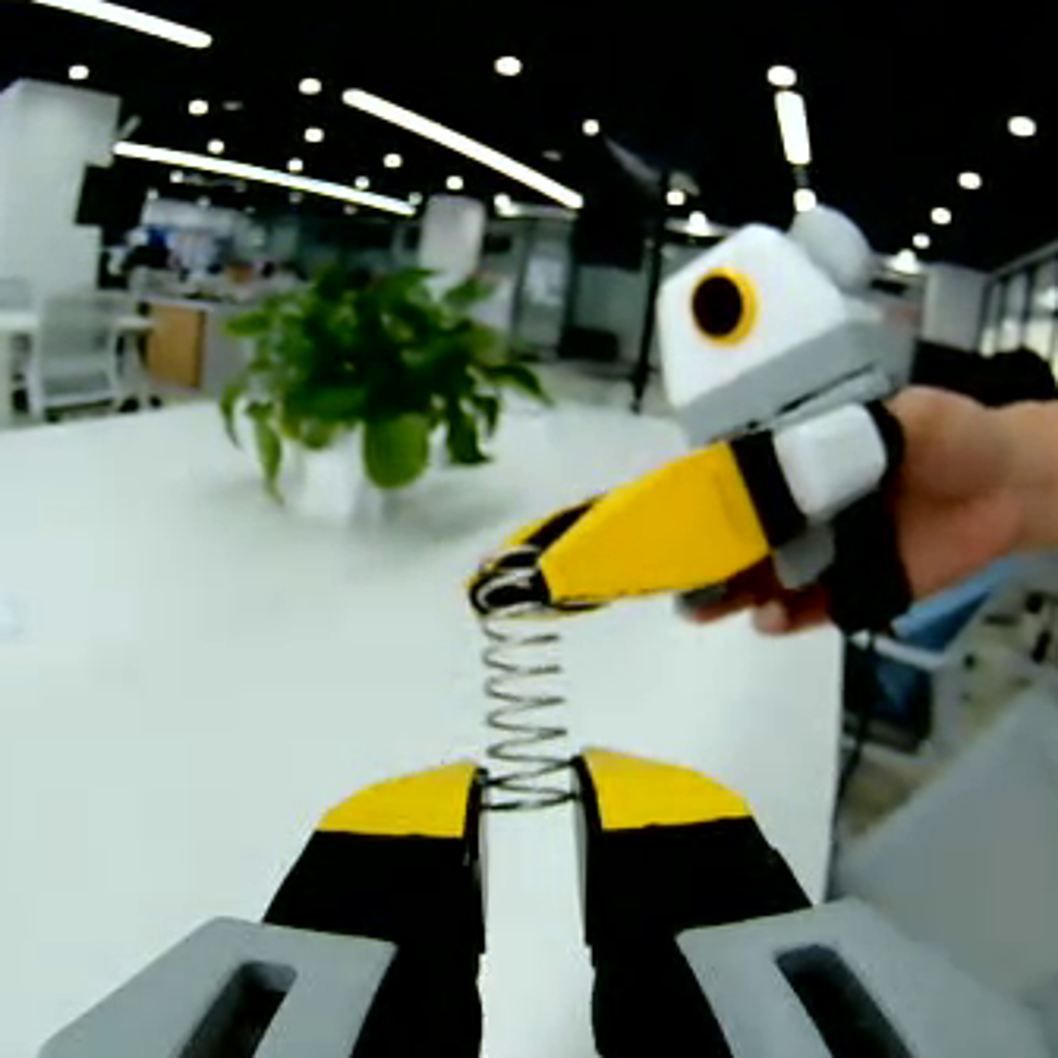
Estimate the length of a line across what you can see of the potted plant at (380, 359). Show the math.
Physical span ≈ 23.3 cm
Edges: (378, 276), (385, 490)
Span in pixels = sqrt((385 - 378)^2 + (490 - 276)^2) = 214 px
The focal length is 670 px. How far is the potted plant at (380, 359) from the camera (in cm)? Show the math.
Distance from the camera = focal length * physical span / span in pixels = 670 * 23.3 / 214 = 72.9 cm
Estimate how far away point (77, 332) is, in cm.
258.0
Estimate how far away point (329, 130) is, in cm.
555.8
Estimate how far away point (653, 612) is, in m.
0.641
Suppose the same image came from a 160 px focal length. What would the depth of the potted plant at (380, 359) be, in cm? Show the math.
Distance from the camera = focal length * physical span / span in pixels = 160 * 23.3 / 214 = 17.4 cm
